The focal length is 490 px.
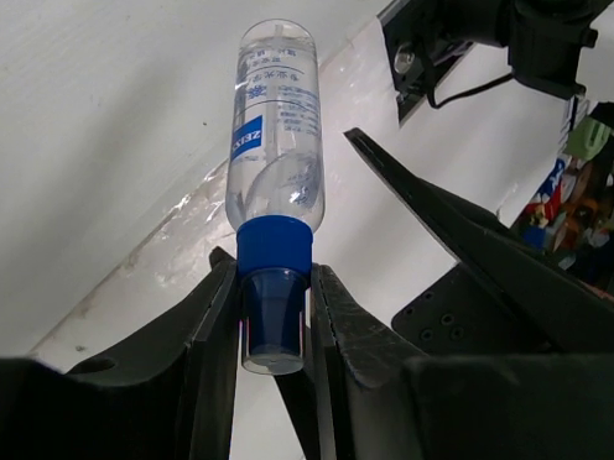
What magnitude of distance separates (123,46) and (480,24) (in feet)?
1.030

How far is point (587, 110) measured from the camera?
1054mm

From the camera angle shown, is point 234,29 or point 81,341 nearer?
point 234,29

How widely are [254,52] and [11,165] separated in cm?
15.0

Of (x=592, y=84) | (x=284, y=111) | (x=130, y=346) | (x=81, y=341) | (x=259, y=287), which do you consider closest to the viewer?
(x=130, y=346)

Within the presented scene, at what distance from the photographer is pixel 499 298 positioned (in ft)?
0.477

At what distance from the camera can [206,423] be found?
0.088 metres

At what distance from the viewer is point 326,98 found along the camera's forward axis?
394mm

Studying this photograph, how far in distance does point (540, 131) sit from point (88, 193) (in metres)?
0.799

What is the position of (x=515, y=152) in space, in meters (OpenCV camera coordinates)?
(0.346, -0.129, 0.806)

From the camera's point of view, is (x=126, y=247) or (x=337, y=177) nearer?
(x=126, y=247)

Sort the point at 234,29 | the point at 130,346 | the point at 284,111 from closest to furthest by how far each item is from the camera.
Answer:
the point at 130,346 < the point at 284,111 < the point at 234,29

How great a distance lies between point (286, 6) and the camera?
1.066ft

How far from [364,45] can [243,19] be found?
13.0cm

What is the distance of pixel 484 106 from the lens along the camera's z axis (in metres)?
0.631

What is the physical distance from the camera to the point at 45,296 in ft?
0.949

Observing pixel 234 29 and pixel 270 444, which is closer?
pixel 234 29

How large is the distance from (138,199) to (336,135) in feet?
0.618

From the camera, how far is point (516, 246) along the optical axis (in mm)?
152

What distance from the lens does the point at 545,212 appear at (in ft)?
14.954

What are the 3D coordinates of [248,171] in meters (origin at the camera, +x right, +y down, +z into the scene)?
(-0.018, -0.018, 0.148)

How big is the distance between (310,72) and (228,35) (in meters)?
0.151

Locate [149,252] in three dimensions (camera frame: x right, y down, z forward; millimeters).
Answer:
(-110, 16, 333)
